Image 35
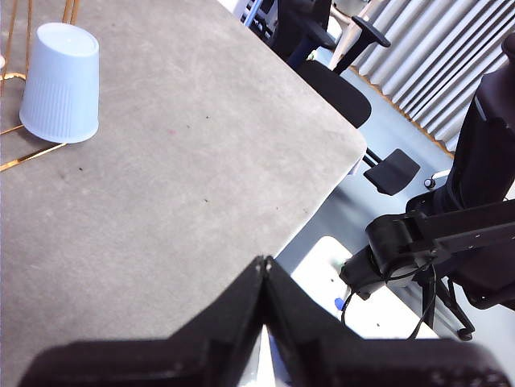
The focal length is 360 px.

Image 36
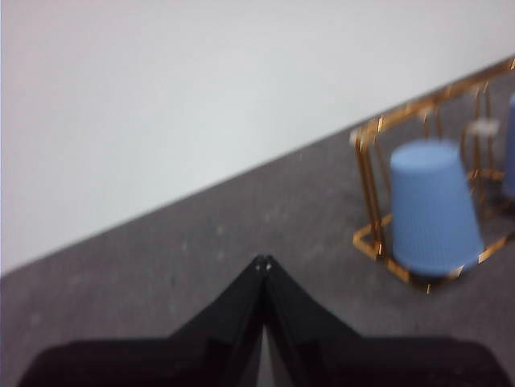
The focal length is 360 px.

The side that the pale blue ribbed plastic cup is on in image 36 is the right.
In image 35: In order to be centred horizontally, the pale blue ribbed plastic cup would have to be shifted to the right.
